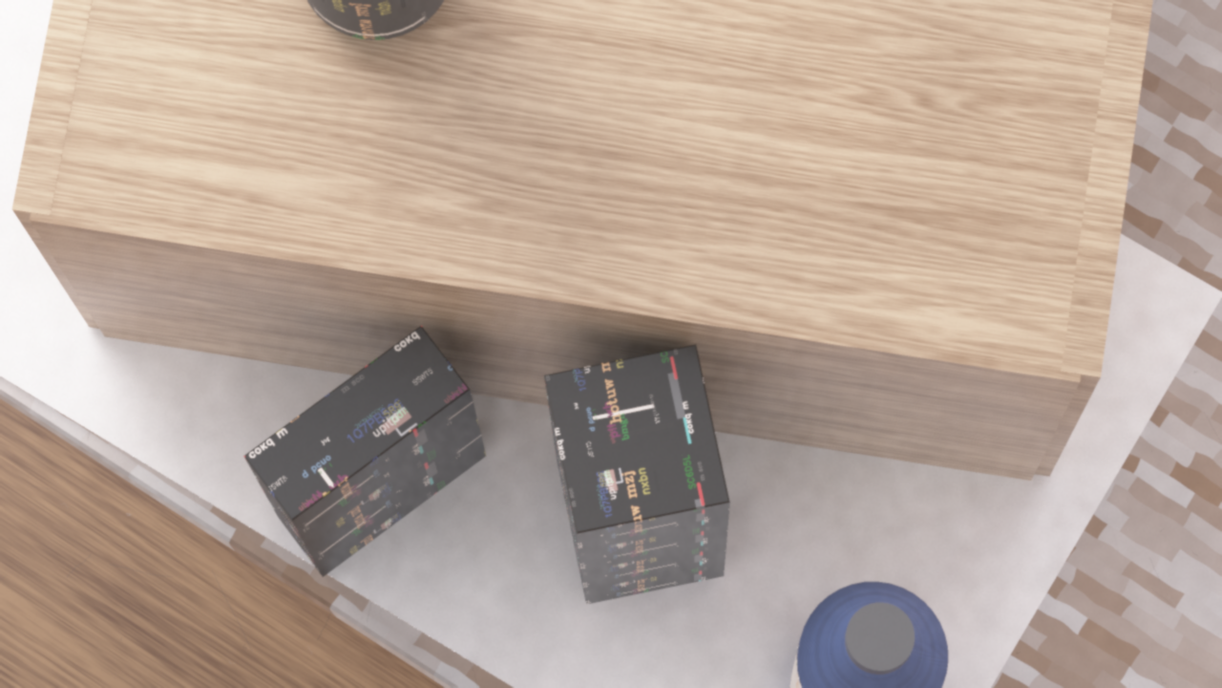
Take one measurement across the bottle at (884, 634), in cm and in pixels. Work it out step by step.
Actual size: about 6.4 cm
Endpoints: (802, 634), (944, 634)
Size in pixels = 944 - 802 = 142 px
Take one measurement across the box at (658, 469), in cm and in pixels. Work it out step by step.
Actual size: about 7.1 cm
Endpoints: (562, 490), (720, 457)
Size in pixels = sqrt((720 - 562)^2 + (490 - 457)^2) = 161 px
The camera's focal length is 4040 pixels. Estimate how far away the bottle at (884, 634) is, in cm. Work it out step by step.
Distance = focal length * actual size / size in pixels = 4040 * 6.4 / 142 = 182.1 cm
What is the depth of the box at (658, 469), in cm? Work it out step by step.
Distance = focal length * actual size / size in pixels = 4040 * 7.1 / 161 = 178.2 cm
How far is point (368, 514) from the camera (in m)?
1.915
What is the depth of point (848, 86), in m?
1.774
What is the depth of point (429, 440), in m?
1.862
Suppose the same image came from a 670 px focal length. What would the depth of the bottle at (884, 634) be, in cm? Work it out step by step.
Distance = focal length * actual size / size in pixels = 670 * 6.4 / 142 = 30.2 cm
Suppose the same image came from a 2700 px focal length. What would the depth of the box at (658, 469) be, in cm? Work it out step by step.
Distance = focal length * actual size / size in pixels = 2700 * 7.1 / 161 = 119.1 cm
